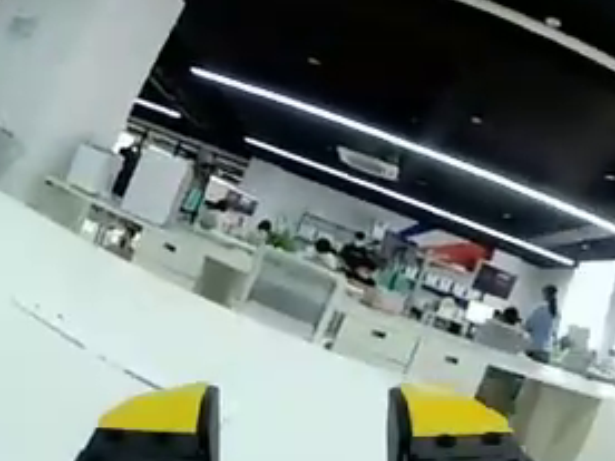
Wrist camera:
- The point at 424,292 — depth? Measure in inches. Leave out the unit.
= 187.6
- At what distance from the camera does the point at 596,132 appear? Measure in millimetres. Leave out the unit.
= 3262
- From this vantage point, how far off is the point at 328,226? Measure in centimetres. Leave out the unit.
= 482.3
